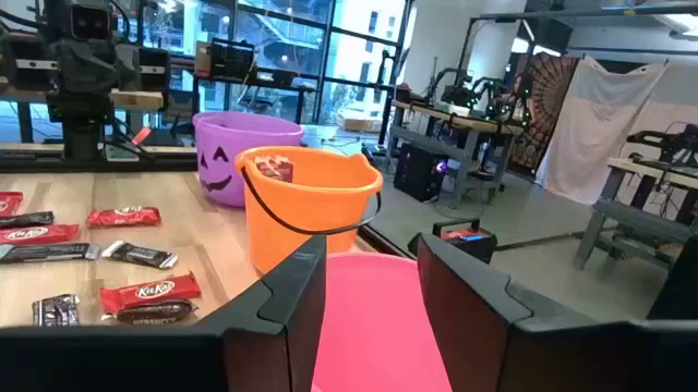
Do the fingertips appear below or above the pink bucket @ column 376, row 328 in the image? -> above
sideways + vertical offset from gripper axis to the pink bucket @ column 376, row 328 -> 12 mm right and 137 mm down
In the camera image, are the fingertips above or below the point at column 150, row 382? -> above
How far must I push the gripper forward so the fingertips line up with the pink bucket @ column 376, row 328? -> 124 mm
